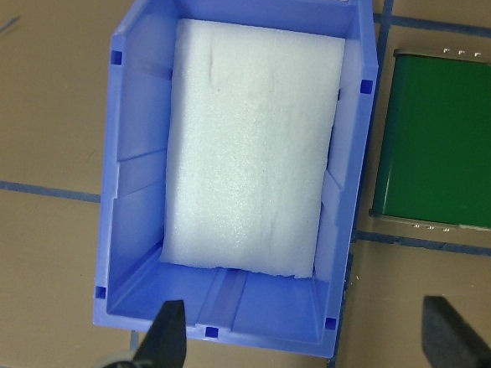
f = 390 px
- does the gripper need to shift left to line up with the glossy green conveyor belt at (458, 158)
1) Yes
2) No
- 2
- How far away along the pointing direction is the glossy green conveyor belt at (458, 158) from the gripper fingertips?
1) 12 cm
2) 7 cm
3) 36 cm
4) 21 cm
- 4
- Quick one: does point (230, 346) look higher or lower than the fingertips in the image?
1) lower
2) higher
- 1
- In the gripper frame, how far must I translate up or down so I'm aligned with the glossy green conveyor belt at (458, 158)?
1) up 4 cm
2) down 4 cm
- 1
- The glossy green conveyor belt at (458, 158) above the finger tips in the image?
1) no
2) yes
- 2
